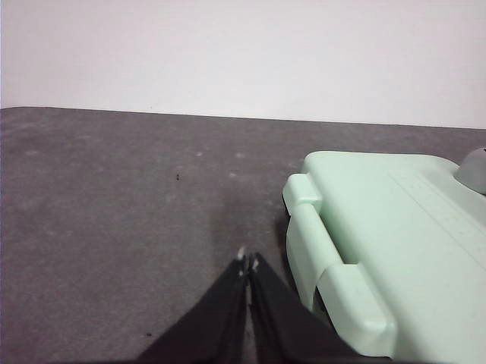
In this picture, how far from the camera is the spot at <138, 145>? Reply in plain English. Answer: The spot at <138, 145> is at a depth of 54.6 cm.
In terms of depth, which comes first from the camera: the spot at <27, 267> or the grey counter at pixel <115, 213>? Reply in plain English. Answer: Of the two, the spot at <27, 267> and the grey counter at pixel <115, 213>, the one nearest the camera is the spot at <27, 267>.
How far does the camera sit from the spot at <97, 146>? Reply in plain English. Answer: The spot at <97, 146> is at a depth of 52.6 cm.
What is the depth value of the spot at <170, 19>? Reply in plain English. Answer: The picture puts the spot at <170, 19> at a depth of 61.7 cm.
Can you see whether the spot at <164, 245> or the spot at <218, 32> is farther from the camera? Reply in plain English. Answer: Depth comparison of the spot at <164, 245> and the spot at <218, 32>: the farther is the spot at <218, 32>.
Distance of the spot at <145, 309> relative to the spot at <27, 267>? Reply in plain English. Answer: Going straight from the spot at <27, 267> to the spot at <145, 309> covers 11.6 cm.
At what distance from the camera does the spot at <145, 309> appear? Reply in plain English. Answer: The picture puts the spot at <145, 309> at a depth of 27.0 cm.
what is distance between the grey counter at pixel <115, 213> and the spot at <138, 145>
Reply in plain English. Answer: The segment joining the grey counter at pixel <115, 213> and the spot at <138, 145> has a length of 19.5 cm.
